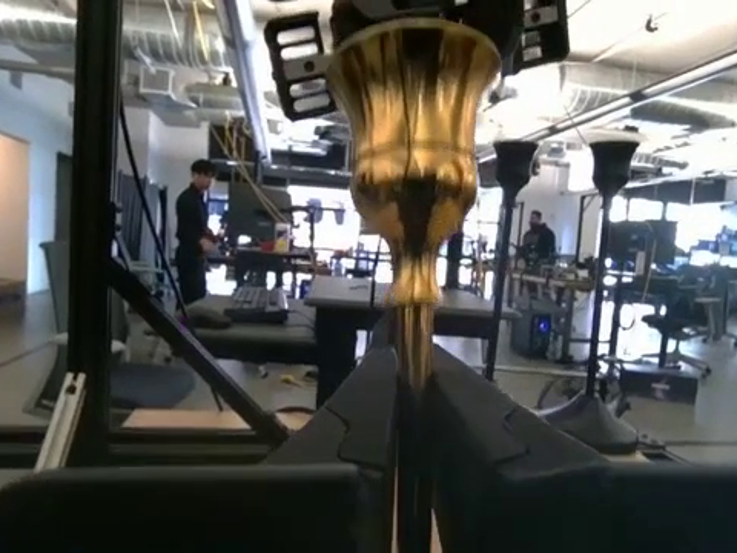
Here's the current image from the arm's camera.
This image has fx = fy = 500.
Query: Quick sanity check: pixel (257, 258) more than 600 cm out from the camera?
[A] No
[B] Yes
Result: A
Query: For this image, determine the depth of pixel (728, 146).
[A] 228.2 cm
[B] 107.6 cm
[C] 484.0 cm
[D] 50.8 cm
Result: C
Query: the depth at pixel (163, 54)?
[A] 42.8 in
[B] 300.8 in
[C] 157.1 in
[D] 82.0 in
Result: C
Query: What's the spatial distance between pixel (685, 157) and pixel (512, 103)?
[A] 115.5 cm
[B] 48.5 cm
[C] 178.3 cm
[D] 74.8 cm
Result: C
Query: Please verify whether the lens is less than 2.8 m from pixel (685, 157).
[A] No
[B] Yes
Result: A
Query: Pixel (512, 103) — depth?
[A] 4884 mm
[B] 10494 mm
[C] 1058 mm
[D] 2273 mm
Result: A
